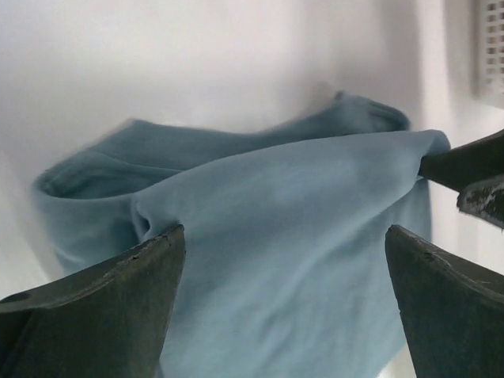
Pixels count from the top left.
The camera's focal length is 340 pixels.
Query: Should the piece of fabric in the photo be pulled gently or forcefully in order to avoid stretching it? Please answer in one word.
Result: Gently
Query: Question for the scene: gripper goes 0.96 cm ahead in its facing direction — is the grey-blue t-shirt at column 267, row 235 still beyond it? Reply YES or NO.
Result: YES
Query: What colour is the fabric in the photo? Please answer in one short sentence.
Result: The fabric is greyish blue.
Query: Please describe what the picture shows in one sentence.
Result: A piece of folded, rumpled fabric lies on a pale surface between the fingers of a gripper, with part of a perforated object visible at the upper right.
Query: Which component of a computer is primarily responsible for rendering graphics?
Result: The graphics processing unit
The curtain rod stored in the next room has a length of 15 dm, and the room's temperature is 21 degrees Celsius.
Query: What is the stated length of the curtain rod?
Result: 15 dm
